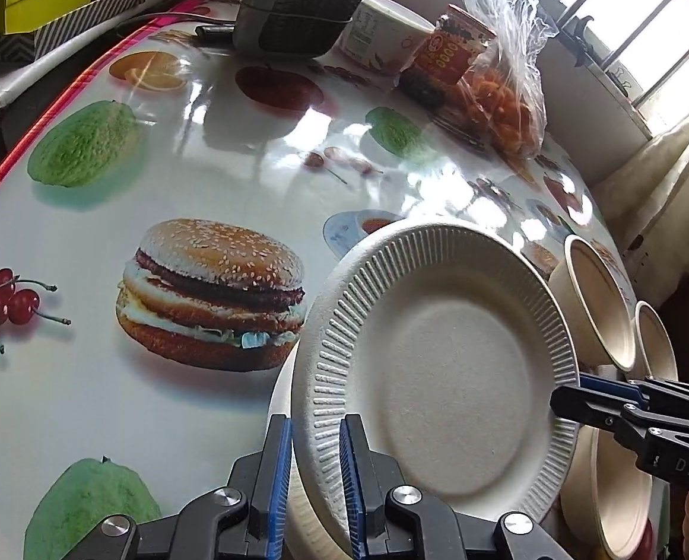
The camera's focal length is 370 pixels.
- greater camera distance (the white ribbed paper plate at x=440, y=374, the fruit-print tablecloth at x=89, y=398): the white ribbed paper plate
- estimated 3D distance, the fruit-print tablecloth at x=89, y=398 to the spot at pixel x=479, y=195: 355 millimeters
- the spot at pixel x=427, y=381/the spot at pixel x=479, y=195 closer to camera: the spot at pixel x=427, y=381
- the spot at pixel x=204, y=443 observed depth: 134 millimeters
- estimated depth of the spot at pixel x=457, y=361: 169 millimeters
